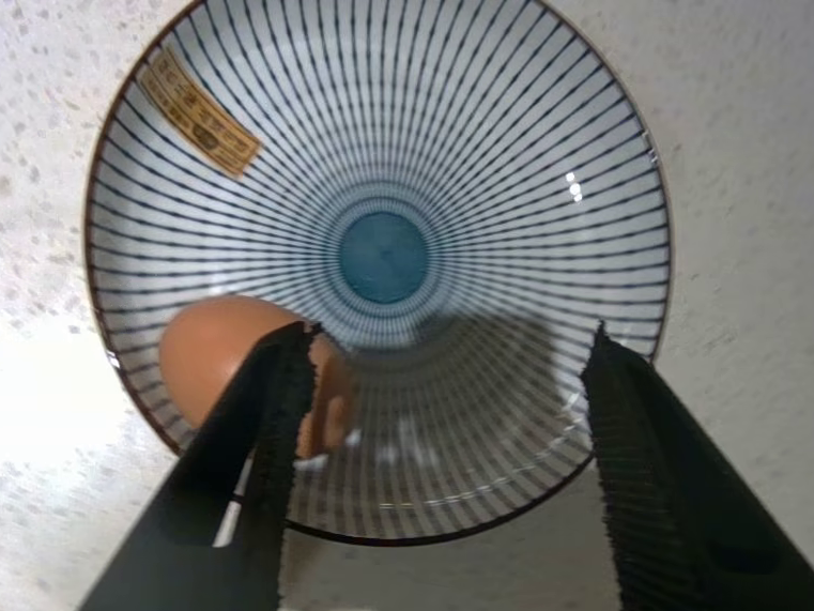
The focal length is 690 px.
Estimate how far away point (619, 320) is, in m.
0.228
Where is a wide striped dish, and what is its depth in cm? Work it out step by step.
Pixel: (439, 215)
Opposite edges: (89, 272), (669, 272)
Size in pixels = 669 - 89 = 580 px
Real size ~ 18.0 cm
Distance = focal length * real size / size in pixels = 690 * 18.0 / 580 = 21.4 cm
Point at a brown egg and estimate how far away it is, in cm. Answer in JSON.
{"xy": [215, 330], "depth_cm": 18.2}
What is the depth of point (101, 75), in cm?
21.9
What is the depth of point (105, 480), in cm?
22.1
